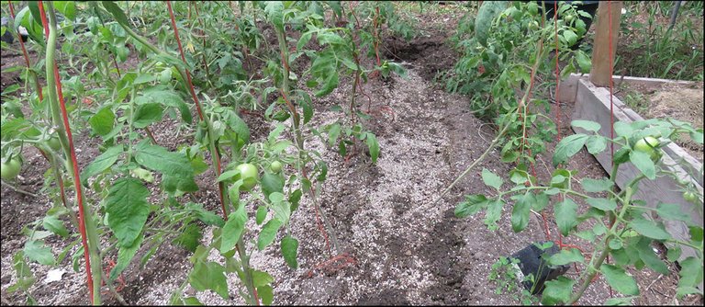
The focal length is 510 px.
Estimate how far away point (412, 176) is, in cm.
167.6
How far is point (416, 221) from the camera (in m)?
1.473
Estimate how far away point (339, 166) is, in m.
1.716
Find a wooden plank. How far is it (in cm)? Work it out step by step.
Position in the image: (626, 171)
Endpoints: (578, 85), (694, 254)
Size in pixels = sqrt((694 - 578)^2 + (254 - 85)^2) = 205 px
Real size ≈ 66.4 cm
Depth = focal length * real size / size in pixels = 510 * 66.4 / 205 = 165.2 cm
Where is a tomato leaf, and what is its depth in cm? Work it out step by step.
Position in the image: (127, 210)
Endpoints: (125, 245), (128, 178)
Size in pixels = sqrt((128 - 125)^2 + (245 - 178)^2) = 67 px
Real size ≈ 11.3 cm
Depth = focal length * real size / size in pixels = 510 * 11.3 / 67 = 86.0 cm
